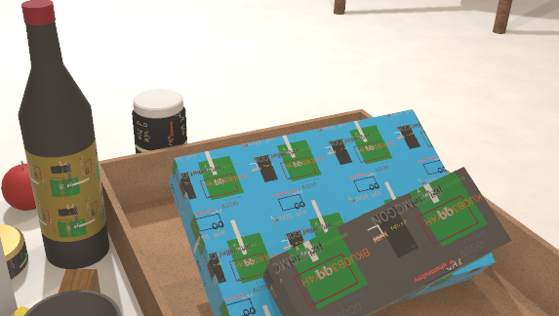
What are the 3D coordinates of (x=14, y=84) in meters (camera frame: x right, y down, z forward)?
(-0.507, -0.141, 1.186)

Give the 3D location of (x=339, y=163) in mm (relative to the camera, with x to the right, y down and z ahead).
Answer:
(66, 6, 702)

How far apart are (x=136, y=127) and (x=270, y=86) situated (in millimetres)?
408

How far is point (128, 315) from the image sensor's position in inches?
26.06

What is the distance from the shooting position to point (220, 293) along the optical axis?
0.591 m

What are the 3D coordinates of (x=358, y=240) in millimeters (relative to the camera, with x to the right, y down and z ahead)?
(69, 72, 558)

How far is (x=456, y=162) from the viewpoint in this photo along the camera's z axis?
972mm

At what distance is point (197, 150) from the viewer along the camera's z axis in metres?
0.845

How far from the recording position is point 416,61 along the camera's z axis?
1.335m

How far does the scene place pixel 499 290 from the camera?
28.26 inches

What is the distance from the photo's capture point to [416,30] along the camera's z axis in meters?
1.512

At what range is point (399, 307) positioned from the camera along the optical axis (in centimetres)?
68.6

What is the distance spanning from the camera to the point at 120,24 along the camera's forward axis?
1510mm

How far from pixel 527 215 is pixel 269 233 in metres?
0.400
